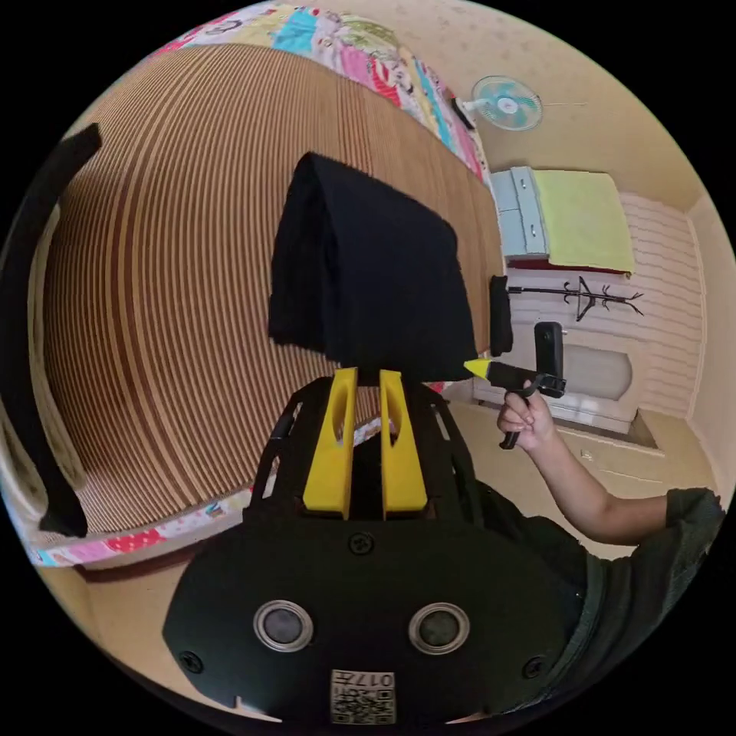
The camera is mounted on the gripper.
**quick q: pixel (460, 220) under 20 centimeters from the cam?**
No.

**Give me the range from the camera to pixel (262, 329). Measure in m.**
0.265 meters.

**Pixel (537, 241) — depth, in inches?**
56.4 inches.

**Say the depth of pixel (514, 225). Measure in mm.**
1533 millimeters.

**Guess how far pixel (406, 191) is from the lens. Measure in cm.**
40.3 centimeters.

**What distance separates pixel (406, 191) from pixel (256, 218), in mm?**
381 millimeters.

